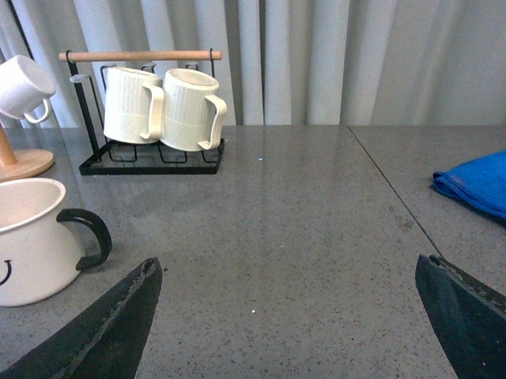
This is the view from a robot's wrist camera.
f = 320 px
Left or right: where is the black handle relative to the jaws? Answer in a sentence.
The answer is left.
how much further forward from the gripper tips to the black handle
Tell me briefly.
About 155 mm, forward only.
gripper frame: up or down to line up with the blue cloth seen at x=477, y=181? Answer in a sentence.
To aim directly at the blue cloth seen at x=477, y=181, the end effector must shift, in its own frame, down.
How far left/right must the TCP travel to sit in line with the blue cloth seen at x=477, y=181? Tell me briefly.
From here, 299 mm to the right.
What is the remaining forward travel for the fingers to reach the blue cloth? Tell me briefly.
Close to 306 mm.
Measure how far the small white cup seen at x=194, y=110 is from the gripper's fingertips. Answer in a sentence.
The small white cup seen at x=194, y=110 is 371 mm away.
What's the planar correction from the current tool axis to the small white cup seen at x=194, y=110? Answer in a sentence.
Aligning the claw with the small white cup seen at x=194, y=110 in the end effector's frame takes 91 mm to the left and 49 mm down.
